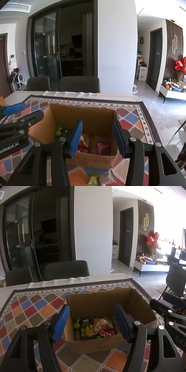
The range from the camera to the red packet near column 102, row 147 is 9.8 inches.
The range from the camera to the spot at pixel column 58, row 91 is 29.1 inches.
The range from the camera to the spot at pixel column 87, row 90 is 28.5 inches.
